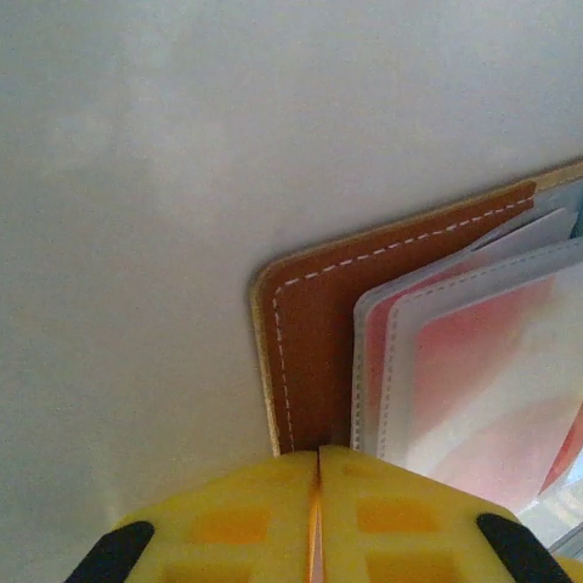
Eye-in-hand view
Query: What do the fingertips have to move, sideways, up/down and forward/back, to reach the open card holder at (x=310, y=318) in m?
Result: Left 0.001 metres, up 0.037 metres and back 0.006 metres
